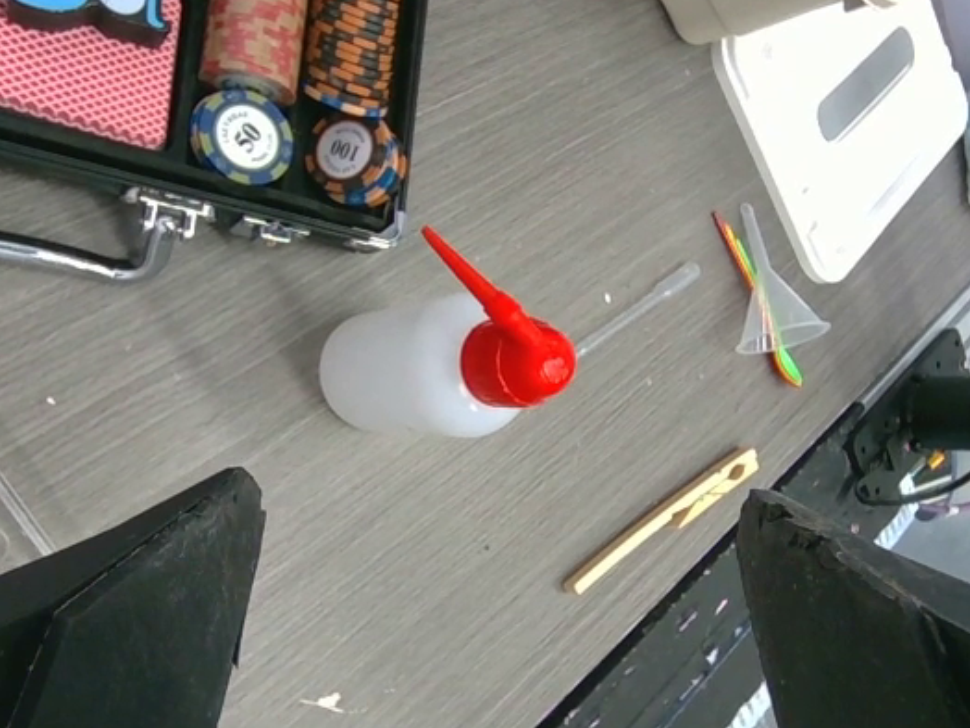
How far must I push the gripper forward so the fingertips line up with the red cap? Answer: 11.1 cm
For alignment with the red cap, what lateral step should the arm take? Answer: right 0.5 cm
